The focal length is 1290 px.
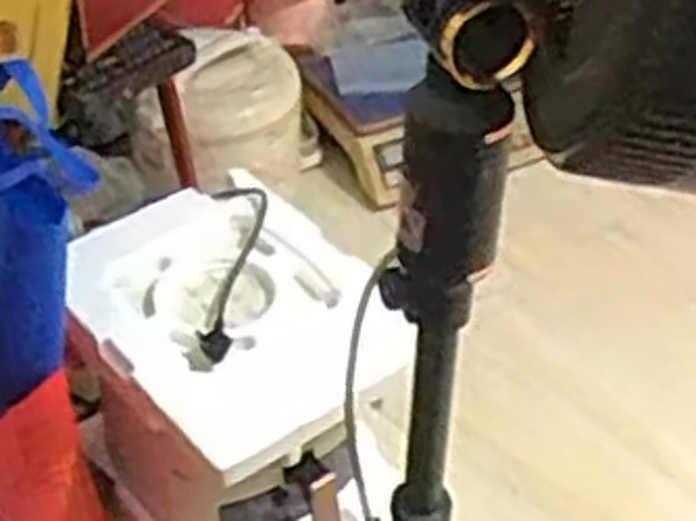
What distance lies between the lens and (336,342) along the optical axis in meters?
1.397

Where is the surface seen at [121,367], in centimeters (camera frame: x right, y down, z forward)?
(-23.5, 11.2, 132.7)

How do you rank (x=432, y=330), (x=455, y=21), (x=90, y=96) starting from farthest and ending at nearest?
(x=90, y=96), (x=432, y=330), (x=455, y=21)

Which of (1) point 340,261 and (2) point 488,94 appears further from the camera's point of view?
(1) point 340,261

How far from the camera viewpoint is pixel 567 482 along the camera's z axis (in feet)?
5.581

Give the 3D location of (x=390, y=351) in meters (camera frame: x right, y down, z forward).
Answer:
(0.042, 0.091, 1.308)

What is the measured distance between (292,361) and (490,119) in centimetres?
65.5

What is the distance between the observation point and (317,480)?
1451 millimetres

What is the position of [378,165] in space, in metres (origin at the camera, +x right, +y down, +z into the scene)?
(0.046, -0.147, 1.996)

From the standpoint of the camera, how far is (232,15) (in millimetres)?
2191

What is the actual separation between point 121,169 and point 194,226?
0.410m

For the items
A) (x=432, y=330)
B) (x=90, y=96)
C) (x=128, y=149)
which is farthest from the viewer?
(x=128, y=149)

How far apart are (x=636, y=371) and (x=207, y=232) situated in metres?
0.610

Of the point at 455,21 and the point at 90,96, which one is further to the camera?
the point at 90,96

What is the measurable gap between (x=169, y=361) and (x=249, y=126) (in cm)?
58.3

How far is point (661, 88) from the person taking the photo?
593 millimetres

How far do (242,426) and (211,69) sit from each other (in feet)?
2.426

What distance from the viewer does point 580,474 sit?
170.9 centimetres

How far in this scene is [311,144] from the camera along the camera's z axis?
6.782ft

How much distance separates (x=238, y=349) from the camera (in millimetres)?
1374

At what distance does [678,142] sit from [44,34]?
0.967 m

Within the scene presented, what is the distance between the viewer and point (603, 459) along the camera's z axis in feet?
5.636
